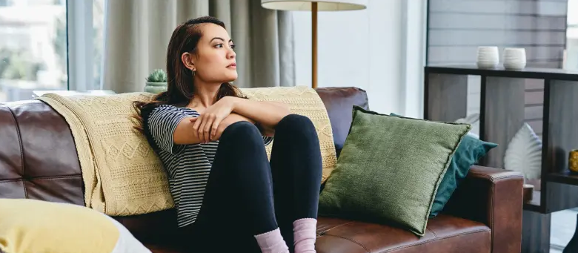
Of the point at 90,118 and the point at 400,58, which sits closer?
the point at 90,118

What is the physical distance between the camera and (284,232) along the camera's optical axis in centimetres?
199

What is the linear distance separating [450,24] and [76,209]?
9.87 ft

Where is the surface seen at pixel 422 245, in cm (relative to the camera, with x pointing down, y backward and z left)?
(36, -214, -40)

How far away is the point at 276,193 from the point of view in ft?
6.68

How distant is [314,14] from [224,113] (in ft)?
4.53

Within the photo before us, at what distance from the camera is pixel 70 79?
323 centimetres

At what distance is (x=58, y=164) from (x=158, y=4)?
1296 millimetres

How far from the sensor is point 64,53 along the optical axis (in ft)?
10.6

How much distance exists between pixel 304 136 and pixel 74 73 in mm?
1638

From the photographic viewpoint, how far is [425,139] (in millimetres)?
2322

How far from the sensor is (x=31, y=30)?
3.15 m

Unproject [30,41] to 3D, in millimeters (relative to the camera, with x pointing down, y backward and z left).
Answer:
(-380, -3152, 1152)

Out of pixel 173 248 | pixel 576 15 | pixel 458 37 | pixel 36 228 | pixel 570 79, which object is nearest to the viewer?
pixel 36 228

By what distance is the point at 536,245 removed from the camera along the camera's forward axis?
3.18 metres

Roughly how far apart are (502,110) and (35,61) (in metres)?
2.13

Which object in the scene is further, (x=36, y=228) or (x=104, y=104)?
(x=104, y=104)

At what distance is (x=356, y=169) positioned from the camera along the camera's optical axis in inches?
92.1

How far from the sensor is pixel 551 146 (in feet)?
9.54

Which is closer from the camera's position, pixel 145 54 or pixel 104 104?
pixel 104 104

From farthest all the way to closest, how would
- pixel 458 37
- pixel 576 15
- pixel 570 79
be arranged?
pixel 458 37 → pixel 576 15 → pixel 570 79

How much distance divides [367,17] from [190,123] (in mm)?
2290

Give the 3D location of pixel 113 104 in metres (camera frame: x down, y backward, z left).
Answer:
(-0.07, -2.15, 0.54)
